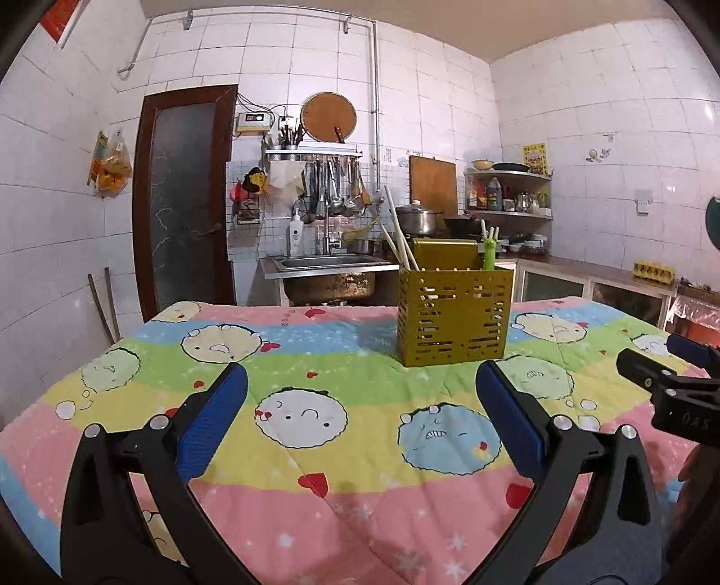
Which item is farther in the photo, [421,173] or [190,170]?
[421,173]

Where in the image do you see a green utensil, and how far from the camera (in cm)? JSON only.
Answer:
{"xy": [490, 251], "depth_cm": 38.6}

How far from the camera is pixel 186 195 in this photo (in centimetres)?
134.6

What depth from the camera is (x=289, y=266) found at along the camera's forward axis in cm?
130.9

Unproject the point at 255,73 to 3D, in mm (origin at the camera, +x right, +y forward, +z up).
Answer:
(-666, 1296, 1358)

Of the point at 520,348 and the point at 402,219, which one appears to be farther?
the point at 402,219

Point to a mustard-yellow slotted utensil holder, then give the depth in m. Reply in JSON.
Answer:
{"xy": [453, 315], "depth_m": 0.343}

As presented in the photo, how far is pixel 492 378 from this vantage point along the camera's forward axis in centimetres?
9.3

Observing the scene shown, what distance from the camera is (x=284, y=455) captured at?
19.6 cm

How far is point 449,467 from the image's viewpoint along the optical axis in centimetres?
17.9

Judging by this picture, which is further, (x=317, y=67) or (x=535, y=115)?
(x=535, y=115)

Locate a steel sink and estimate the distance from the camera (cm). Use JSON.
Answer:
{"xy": [330, 269], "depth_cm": 114.2}

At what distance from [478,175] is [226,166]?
1837 millimetres

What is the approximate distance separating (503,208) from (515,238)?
30.5cm

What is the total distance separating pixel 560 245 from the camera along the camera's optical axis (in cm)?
176.3

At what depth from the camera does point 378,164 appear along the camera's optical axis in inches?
65.42

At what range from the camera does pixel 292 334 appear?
0.447 meters

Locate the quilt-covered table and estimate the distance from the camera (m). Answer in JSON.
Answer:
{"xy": [314, 450], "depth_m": 0.205}

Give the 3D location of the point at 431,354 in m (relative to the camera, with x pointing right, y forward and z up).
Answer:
(0.095, 0.353, -0.090)

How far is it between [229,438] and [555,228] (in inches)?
93.89

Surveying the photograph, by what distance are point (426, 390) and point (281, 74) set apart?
192.0 centimetres
